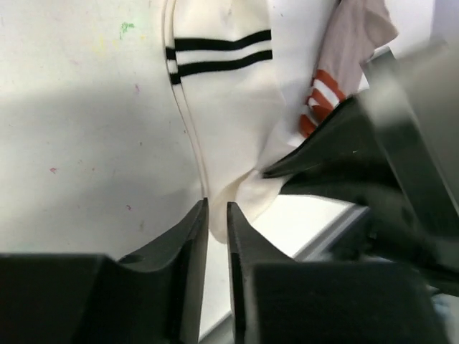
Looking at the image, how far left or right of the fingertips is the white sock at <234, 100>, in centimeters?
right by 0.9 centimetres
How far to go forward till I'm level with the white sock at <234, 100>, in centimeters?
about 8.0 centimetres
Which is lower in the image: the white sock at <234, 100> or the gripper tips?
the gripper tips
